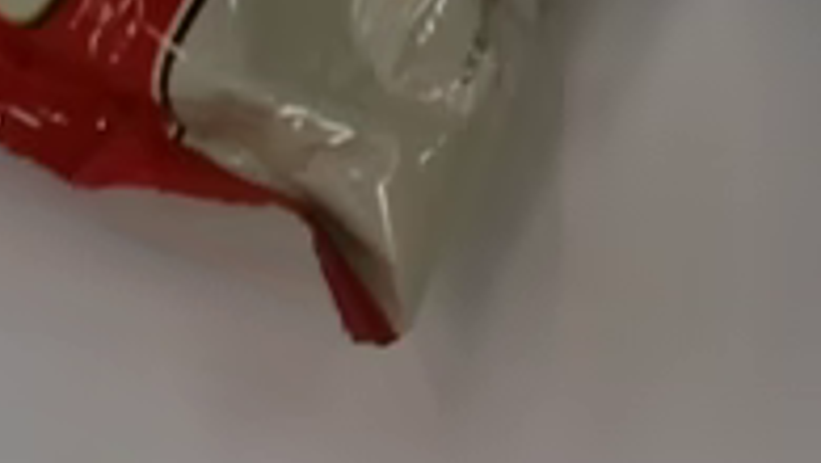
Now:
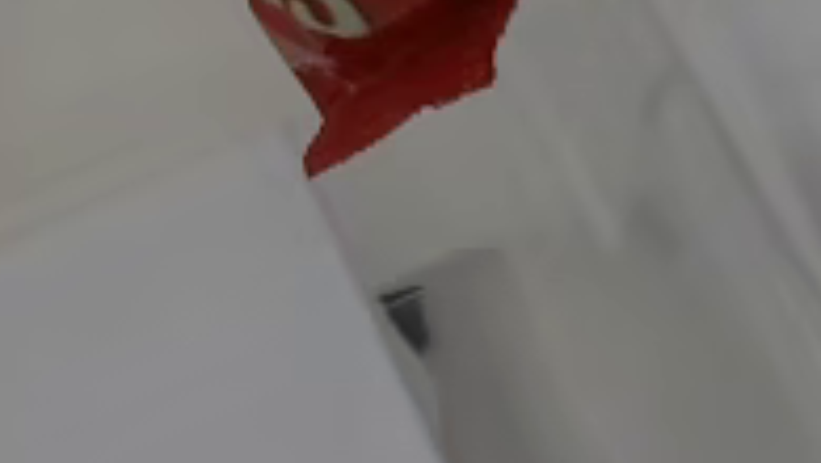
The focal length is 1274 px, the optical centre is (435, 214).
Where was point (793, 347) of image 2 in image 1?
out of view
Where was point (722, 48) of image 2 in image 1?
out of view
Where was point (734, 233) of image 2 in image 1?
out of view
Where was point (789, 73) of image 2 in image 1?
out of view
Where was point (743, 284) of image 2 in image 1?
out of view
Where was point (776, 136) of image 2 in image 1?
out of view
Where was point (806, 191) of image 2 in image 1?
out of view
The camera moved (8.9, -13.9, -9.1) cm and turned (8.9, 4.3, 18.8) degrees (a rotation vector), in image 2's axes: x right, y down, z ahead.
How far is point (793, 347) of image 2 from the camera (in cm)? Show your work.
Same point in image 1: out of view, so can't triangulate
Estimated depth ~ 39.5 cm
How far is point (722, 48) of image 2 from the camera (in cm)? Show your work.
Same point in image 1: out of view, so can't triangulate
Estimated depth ~ 44.6 cm
